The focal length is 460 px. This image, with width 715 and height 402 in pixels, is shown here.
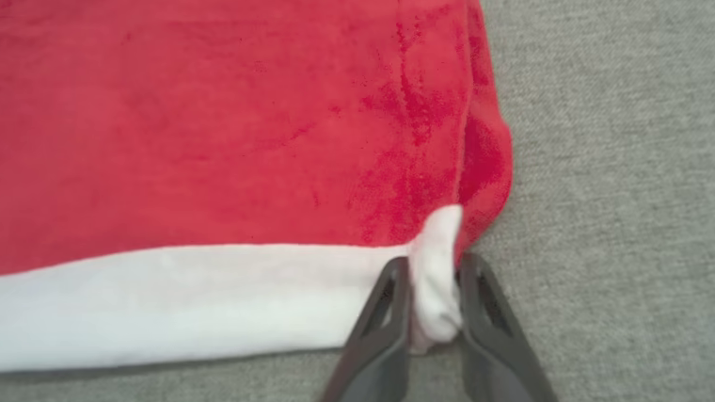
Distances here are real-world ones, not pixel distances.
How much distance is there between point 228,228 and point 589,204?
0.267 feet

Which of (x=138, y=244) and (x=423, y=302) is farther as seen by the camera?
(x=138, y=244)

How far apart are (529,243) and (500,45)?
0.192 ft

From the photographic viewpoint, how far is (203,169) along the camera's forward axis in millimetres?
119

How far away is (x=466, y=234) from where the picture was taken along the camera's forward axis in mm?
95

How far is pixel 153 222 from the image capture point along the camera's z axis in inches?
4.51

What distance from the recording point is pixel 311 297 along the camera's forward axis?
10.0cm

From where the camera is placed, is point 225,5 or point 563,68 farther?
point 225,5

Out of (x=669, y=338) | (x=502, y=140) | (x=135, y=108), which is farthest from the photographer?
(x=135, y=108)

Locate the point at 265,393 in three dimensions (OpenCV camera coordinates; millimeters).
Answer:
(-19, 40, 97)

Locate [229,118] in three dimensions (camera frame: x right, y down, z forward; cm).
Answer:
(-3.2, -2.1, 12.4)

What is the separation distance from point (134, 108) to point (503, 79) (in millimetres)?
98

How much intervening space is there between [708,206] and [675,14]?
5.9cm

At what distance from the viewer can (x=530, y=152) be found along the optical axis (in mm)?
106

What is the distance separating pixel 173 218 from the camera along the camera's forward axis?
0.374 feet

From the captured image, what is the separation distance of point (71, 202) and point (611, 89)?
13.6 cm

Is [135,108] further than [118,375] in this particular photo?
Yes

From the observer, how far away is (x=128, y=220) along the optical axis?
116mm

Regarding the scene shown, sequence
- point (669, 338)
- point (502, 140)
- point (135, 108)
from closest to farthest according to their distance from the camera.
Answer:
point (669, 338)
point (502, 140)
point (135, 108)

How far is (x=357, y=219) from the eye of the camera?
10.5 centimetres

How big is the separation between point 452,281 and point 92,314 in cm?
8.1

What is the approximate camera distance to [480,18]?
0.407 ft

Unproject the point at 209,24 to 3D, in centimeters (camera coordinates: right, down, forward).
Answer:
(-4.0, -4.8, 13.5)
